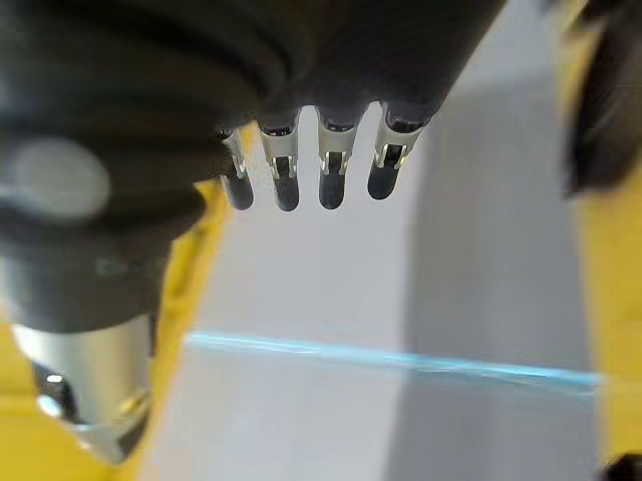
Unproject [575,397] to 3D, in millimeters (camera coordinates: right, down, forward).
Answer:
(500, 275, 563)

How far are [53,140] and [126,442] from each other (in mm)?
73

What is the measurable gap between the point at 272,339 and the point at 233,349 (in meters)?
0.146

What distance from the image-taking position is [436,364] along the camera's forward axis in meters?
0.692

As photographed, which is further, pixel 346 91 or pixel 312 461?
pixel 312 461

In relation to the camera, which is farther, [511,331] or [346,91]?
[511,331]

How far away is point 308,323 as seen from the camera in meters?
0.885

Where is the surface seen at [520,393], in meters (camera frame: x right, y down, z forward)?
(0.420, 0.284, 0.604)

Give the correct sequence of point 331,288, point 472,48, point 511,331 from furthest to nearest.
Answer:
point 331,288 → point 511,331 → point 472,48

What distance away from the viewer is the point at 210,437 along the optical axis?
87.1 cm

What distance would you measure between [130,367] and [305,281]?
2.915ft

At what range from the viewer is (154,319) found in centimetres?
6.5

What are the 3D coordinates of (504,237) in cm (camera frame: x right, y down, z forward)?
(47.1, -3.4, 73.6)

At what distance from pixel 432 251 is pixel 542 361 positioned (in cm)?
33.1

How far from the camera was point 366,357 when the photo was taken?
0.770 meters

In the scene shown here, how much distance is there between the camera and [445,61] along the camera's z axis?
0.186 ft

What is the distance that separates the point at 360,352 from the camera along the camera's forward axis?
0.783 meters

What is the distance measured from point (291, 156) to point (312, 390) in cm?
77.8

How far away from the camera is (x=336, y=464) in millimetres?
699

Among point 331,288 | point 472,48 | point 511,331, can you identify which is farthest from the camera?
point 331,288

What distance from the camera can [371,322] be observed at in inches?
31.62

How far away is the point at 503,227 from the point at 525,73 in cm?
51.3

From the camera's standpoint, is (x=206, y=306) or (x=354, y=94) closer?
(x=354, y=94)
